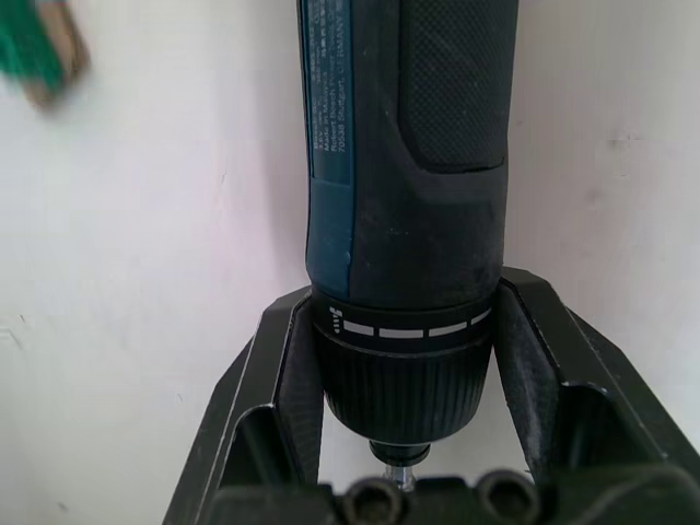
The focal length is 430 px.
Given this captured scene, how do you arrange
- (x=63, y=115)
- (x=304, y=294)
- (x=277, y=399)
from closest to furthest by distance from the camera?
(x=277, y=399) < (x=304, y=294) < (x=63, y=115)

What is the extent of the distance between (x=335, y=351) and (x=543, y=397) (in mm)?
37

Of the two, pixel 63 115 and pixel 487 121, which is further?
pixel 63 115

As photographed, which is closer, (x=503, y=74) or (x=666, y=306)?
(x=503, y=74)

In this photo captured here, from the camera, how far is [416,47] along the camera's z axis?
0.06 metres

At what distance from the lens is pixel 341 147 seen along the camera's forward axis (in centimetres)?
6.9

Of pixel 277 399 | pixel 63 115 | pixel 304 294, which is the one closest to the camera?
pixel 277 399

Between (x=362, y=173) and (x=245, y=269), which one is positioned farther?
(x=245, y=269)

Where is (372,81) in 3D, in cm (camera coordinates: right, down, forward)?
(0.3, -2.7, 6.3)

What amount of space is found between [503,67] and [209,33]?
7.4cm

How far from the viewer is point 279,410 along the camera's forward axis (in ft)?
0.21

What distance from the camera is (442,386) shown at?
81 millimetres

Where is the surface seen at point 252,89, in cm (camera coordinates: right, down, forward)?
(-2.4, -4.3, 10.6)

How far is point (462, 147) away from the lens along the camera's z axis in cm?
6.7

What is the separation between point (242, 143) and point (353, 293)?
0.196 feet

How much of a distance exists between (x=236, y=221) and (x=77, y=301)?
7.6 centimetres

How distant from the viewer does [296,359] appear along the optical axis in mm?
73

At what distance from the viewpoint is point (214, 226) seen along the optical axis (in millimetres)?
125

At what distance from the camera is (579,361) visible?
64 millimetres

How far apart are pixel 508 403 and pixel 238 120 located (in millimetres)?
91

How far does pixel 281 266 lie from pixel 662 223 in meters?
0.09

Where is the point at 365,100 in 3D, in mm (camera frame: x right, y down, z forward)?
(3, -24, 65)

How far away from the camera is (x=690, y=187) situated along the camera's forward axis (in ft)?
0.29
